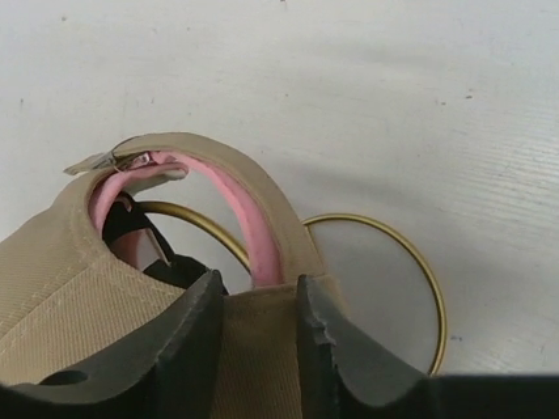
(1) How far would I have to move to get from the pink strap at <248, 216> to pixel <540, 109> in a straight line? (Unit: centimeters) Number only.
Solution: 21.2
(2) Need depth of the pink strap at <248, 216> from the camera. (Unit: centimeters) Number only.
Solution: 16.0
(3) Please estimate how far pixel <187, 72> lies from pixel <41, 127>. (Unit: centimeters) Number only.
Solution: 19.2
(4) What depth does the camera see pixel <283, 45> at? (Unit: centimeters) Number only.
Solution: 37.3
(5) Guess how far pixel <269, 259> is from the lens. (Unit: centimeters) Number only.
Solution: 15.5
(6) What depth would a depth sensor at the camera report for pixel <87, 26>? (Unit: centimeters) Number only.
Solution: 47.7
